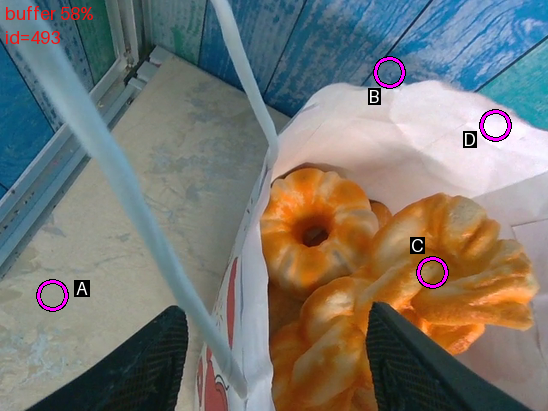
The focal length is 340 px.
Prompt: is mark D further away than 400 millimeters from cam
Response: no

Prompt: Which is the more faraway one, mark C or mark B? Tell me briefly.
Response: Farther: mark B

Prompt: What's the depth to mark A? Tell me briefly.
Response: Approximately 300 millimeters.

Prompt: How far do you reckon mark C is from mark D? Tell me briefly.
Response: Looks like 83 millimeters.

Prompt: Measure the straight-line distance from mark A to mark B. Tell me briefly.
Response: It's about 393 millimeters.

